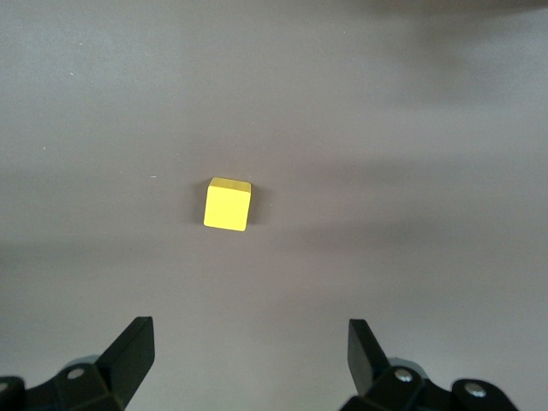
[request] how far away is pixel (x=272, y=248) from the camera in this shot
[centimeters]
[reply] The depth is 45.5 cm.
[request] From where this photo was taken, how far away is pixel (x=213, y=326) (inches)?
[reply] It's roughly 19.1 in from the lens.
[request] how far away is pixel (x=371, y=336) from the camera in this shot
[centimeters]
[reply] That's 12.8 cm.
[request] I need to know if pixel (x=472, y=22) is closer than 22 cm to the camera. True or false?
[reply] False.
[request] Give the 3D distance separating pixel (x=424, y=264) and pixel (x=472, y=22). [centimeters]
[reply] Roughly 31.4 cm in a straight line.
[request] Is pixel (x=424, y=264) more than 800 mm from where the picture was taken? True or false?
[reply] False.
